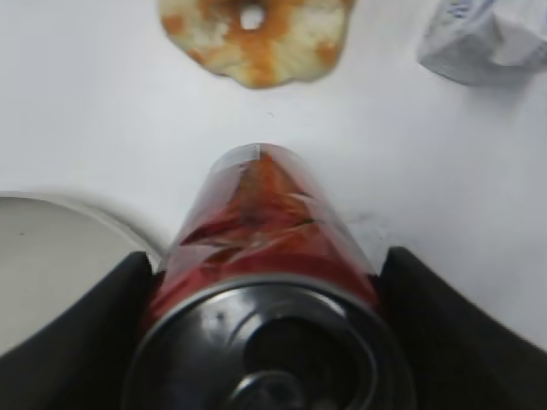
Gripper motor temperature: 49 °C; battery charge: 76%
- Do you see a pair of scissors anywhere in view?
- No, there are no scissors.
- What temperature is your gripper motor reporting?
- 49 °C.
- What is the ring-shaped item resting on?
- The white surface.
- How far is the surface at (124,86) from me, looking through this camera in centimeters?
- Around 28.0cm.
- From where this photo was taken, how far away is the small white-and-blue carton at pixel (508,21) in centimeters?
- Around 17.3cm.
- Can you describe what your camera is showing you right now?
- I'm looking down at a white surface, with a shiny, metal-topped red cylinder between my dark gripper fingers. Beyond it are a yellowish-brown ring-shaped item and part of a small white box-like object with blue markings. The edge of a pale, round dish shows on the left.
- Which one is deeper in the image, the surface at (106,53) or the surface at (450,30)?
- The surface at (106,53).
